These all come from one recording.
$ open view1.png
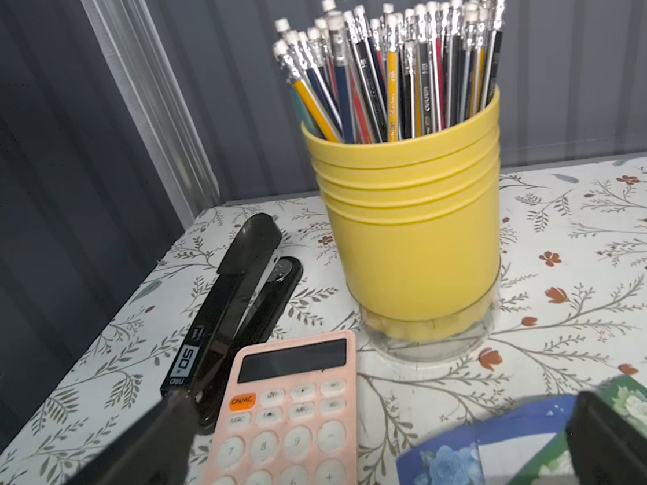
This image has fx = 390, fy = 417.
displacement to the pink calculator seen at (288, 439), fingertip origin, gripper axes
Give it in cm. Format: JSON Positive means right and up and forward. {"right_cm": -5.2, "up_cm": -13.0, "forward_cm": 7.5}
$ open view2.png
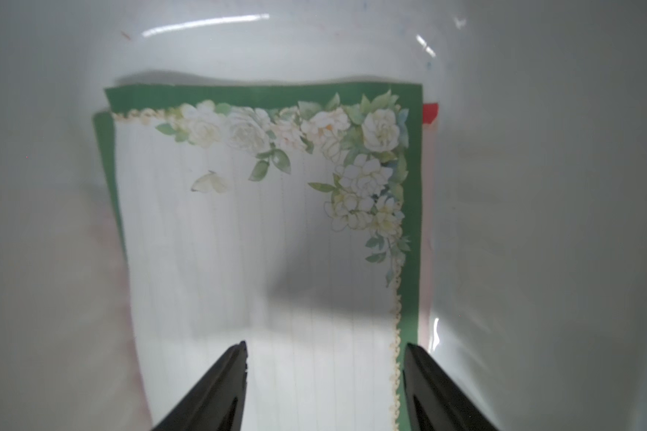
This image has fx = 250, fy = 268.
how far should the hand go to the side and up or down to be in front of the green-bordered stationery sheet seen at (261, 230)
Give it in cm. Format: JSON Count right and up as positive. {"right_cm": -2.9, "up_cm": 3.6}
